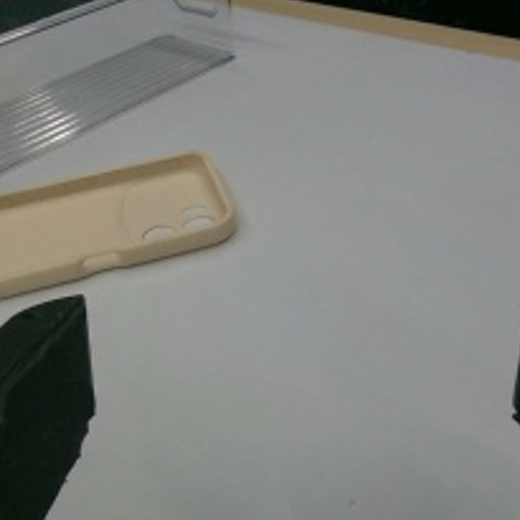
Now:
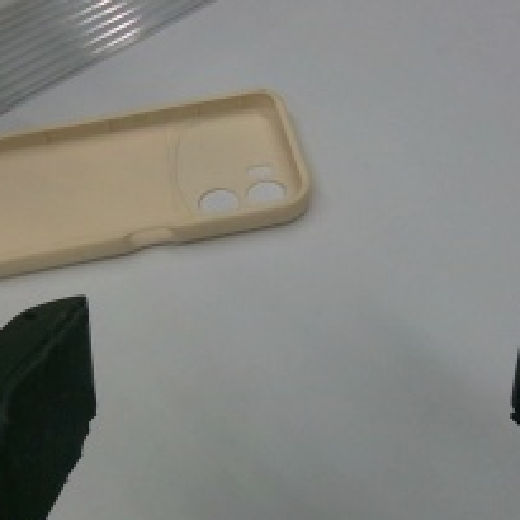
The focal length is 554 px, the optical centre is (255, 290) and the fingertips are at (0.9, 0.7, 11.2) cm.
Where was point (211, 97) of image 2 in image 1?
[150, 160]
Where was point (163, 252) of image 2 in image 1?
[112, 275]
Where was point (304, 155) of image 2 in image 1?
[229, 193]
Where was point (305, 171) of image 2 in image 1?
[230, 203]
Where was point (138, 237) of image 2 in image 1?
[90, 262]
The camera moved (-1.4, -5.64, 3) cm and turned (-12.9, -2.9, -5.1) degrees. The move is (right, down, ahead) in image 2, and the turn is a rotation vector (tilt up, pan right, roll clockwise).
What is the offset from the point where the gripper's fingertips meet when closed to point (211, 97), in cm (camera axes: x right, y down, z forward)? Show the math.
Match in image 1: (150, 160)
Lens distortion: small
Corrected for the turn = (150, 160) rotated by (12.9, 2.9, 5.1) degrees = (190, 12)
Disparity in y = 12 - 97 = -85 px
Pixels from centre = 12 - 290 = -278 px
Depth = (focal length * move down - pixels from centre * move ahead) / disparity = (554 * (-5.64) - (-278) * 3) / (-85) = (-3124.56 - (-834)) / (-85) = -2290.56 / (-85) = 26.9 cm
Right of the camera = (x - centre x) * depth / focal length = (211 - 255) * 26.9 / 554 = -2.1 cm
Down from the camera = (y - centre y) * depth / focal length = (97 - 290) * 26.9 / 554 = -9.4 cm
From the fingertips = (right, down, depth) - fingertips = (-2.1, -9.4, 26.9) - (0.9, 0.7, 11.2) = (-3.0, -10.1, 15.7) cm
Between the fingers? no
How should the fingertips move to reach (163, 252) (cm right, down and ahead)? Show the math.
Match in image 1: (112, 275)
Lens distortion: small
Corrected for the turn = (112, 275) rotated by (12.9, 2.9, 5.1) degrees = (145, 136)
Disparity in y = 136 - 252 = -116 px
Pixels from centre = 136 - 290 = -154 px
Depth = (focal length * move down - pixels from centre * move ahead) / disparity = (554 * (-5.64) - (-154) * 3) / (-116) = (-3124.56 - (-462)) / (-116) = -2662.56 / (-116) = 23.0 cm
Right of the camera = (x - centre x) * depth / focal length = (163 - 255) * 23.0 / 554 = -3.8 cm
Down from the camera = (y - centre y) * depth / focal length = (252 - 290) * 23.0 / 554 = -1.6 cm
From the fingertips = (right, down, depth) - fingertips = (-3.8, -1.6, 23.0) - (0.9, 0.7, 11.2) = (-4.7, -2.3, 11.8) cm
Between the fingers? no
